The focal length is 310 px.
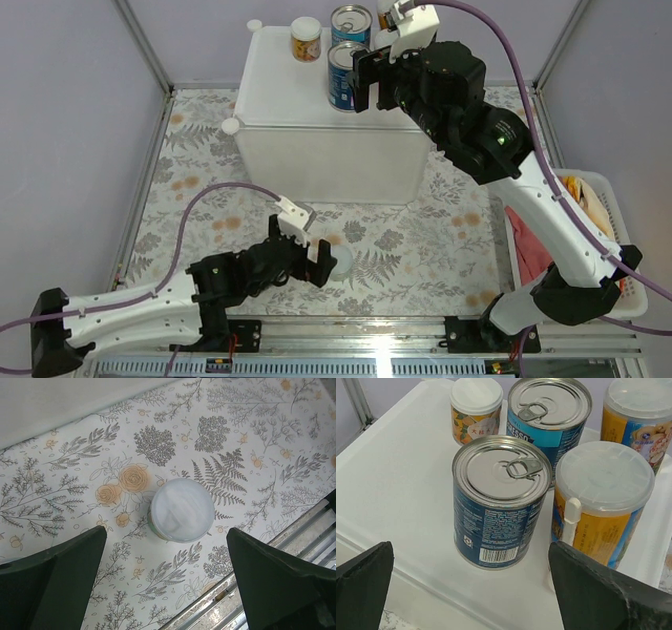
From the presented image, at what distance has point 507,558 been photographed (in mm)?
310

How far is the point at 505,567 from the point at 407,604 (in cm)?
17.9

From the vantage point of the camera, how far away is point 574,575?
0.114 m

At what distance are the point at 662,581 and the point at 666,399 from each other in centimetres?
48.7

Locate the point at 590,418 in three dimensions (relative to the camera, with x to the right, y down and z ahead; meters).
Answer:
(0.160, -0.160, 0.602)

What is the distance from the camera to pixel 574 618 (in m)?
0.115

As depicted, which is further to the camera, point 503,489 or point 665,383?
point 665,383

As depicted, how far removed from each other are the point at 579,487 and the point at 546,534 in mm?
146

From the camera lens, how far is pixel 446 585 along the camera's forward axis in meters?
0.305

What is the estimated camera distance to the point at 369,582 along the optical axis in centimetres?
11.0

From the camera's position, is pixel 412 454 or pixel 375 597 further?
pixel 412 454

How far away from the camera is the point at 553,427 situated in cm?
30.8

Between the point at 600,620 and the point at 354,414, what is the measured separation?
0.951 metres

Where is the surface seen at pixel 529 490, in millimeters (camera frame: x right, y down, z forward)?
(21, -11, 259)

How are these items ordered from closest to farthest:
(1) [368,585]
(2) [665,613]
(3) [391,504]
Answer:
(2) [665,613]
(1) [368,585]
(3) [391,504]

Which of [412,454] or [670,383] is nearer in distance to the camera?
[670,383]

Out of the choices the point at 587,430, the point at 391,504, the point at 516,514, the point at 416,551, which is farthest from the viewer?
the point at 587,430

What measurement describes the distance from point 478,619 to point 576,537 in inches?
4.80

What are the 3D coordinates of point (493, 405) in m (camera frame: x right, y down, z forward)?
(-0.013, -0.118, 0.372)

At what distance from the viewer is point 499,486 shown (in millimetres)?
261

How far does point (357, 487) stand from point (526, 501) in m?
0.229

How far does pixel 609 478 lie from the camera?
224 millimetres

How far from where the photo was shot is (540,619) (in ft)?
0.968
